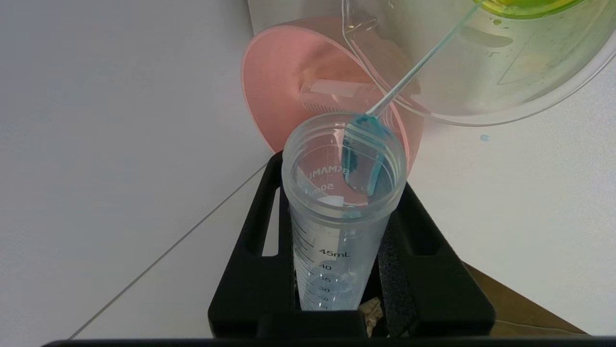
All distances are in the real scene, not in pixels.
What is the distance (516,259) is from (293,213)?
29.0 cm

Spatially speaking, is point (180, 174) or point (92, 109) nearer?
point (92, 109)

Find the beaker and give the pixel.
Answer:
[486,67]

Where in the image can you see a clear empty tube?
[332,93]

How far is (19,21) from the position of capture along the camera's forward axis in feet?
0.589

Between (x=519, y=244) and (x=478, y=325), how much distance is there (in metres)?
0.271

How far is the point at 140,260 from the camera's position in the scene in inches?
13.37

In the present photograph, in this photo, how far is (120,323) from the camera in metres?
0.359

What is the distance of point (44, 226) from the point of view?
0.797ft

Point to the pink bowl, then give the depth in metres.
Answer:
(284, 72), 0.268 metres

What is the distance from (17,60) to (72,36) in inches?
1.34

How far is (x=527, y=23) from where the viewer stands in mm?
157

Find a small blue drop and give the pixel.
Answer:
(484, 138)

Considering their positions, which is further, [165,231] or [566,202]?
[165,231]

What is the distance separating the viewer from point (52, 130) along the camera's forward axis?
0.217 m

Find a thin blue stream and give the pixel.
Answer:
(414,72)

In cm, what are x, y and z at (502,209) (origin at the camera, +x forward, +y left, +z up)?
(26.7, -17.1, -3.3)

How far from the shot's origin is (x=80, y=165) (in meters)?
0.243

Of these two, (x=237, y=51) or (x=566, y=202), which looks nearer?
(x=566, y=202)

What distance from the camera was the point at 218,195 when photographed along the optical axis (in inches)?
15.67

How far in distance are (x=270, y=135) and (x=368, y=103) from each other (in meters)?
0.106

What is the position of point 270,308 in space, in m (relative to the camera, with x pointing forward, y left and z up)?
(0.066, 0.007, -0.029)
